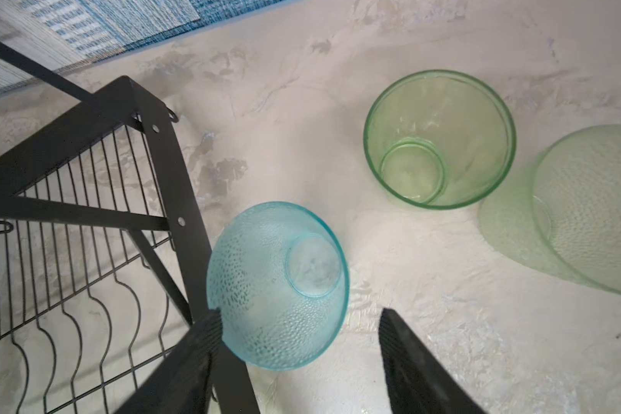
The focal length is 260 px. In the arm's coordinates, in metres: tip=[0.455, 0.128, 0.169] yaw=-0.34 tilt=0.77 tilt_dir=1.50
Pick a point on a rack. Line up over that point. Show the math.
Rack: pixel (166, 176)
Going straight down, the gripper lands at: (339, 285)
Gap right in the picture ≈ -0.146 m
Gap up in the picture ≈ 0.091 m
Picture right, in the arm's axes = (cos(yaw), sin(yaw)) = (cos(-0.34), sin(-0.34)) = (0.943, -0.333)
Picture up, in the arm's axes = (-sin(yaw), cos(yaw)) = (0.333, 0.943)
Move = gap right · picture right + gap up · picture up = -0.146 · (0.943, -0.333) + 0.091 · (0.333, 0.943) = (-0.107, 0.134) m
Goal = tip + move = (0.455, 0.128) + (-0.107, 0.134) = (0.348, 0.262) m
Distance to move = √((-0.107)² + 0.134²) = 0.171 m
Lined up already (within 0.02 m)? 0.171 ≥ 0.02, so no
